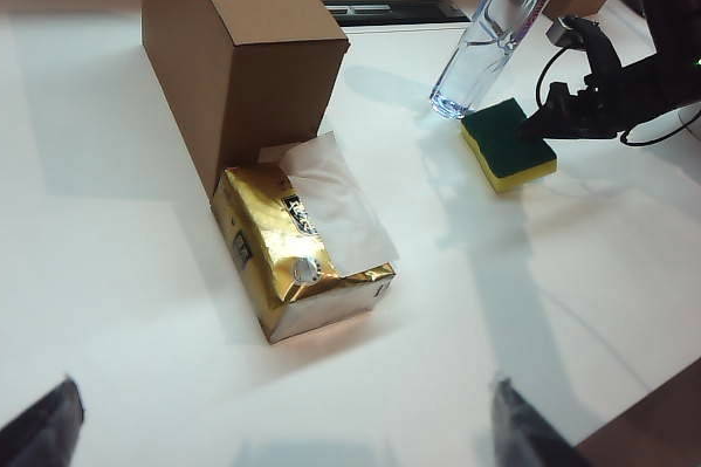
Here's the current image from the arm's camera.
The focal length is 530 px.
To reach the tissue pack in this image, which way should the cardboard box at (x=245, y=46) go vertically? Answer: down
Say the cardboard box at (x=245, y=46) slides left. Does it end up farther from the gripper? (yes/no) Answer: yes
